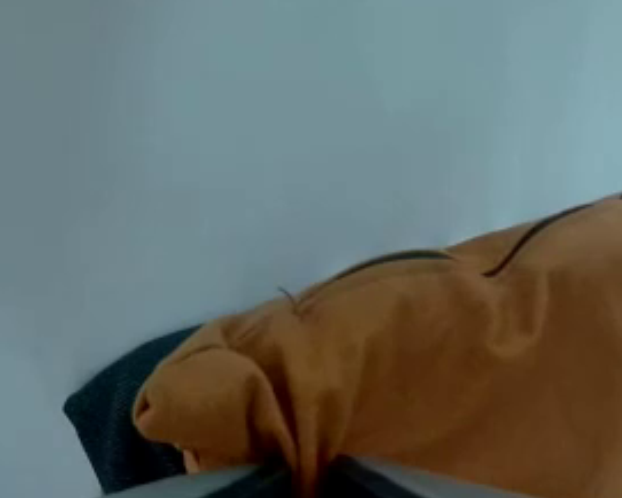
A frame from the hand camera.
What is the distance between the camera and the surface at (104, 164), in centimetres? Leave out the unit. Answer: 18.2
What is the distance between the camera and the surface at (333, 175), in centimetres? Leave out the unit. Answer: 24.6
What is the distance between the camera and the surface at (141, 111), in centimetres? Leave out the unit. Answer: 18.0
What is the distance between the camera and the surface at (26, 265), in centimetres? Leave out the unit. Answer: 18.1
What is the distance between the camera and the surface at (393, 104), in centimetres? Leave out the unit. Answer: 24.1
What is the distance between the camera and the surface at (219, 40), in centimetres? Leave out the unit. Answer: 18.2
